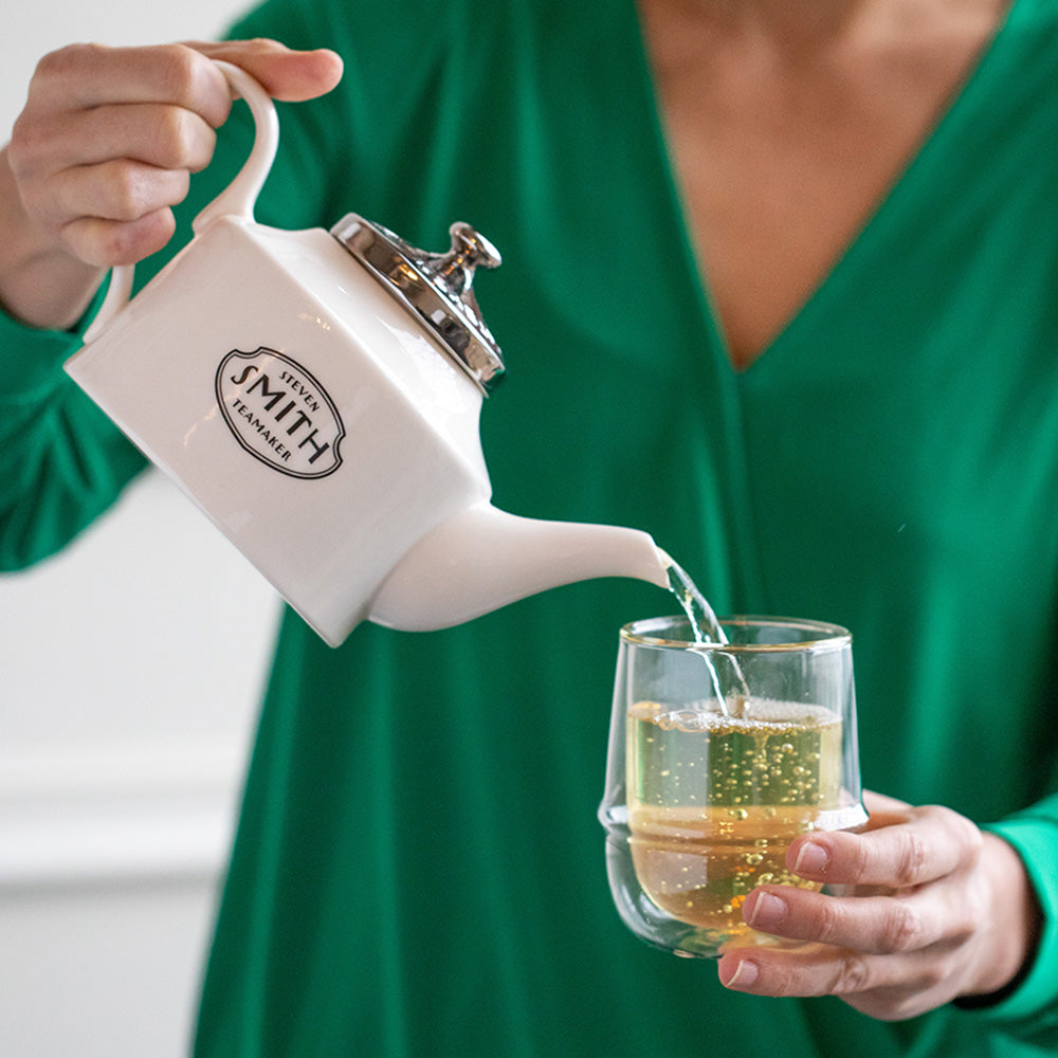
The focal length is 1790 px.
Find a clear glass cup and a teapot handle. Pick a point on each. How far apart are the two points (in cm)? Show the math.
Clear glass cup: pixel (723, 769), depth: about 56.4 cm
Teapot handle: pixel (224, 201), depth: about 56.5 cm
Difference across the image: about 23.9 cm
Depth difference = 56.5 - 56.4 = 0.1 cm
Distance = sqrt(difference across the image^2 + depth difference^2) = sqrt(23.9^2 + 0.1^2) = 23.9 cm
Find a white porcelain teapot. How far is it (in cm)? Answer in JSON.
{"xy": [333, 414], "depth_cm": 54.4}
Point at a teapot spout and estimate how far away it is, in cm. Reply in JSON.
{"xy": [504, 565], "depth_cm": 57.2}
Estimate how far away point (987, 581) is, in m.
0.72
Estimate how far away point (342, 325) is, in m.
0.54
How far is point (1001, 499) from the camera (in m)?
0.72
